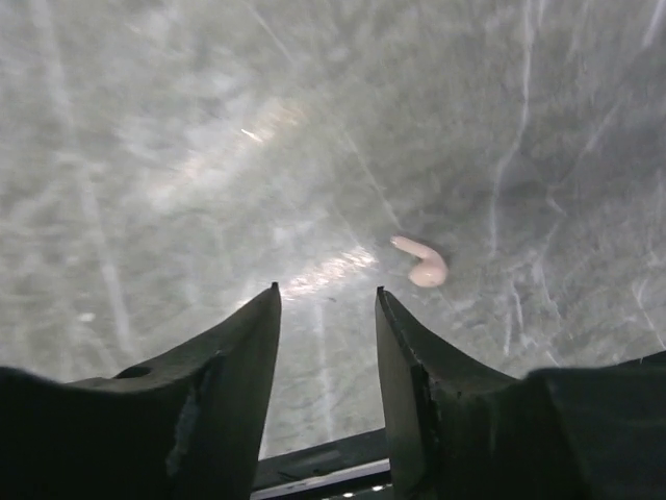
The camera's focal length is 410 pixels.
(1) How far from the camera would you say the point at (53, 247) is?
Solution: Maybe 244 mm.
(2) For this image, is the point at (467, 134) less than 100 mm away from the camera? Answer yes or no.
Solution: No.
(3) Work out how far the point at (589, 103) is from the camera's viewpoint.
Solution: About 171 mm from the camera.
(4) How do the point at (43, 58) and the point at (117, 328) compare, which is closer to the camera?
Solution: The point at (43, 58).
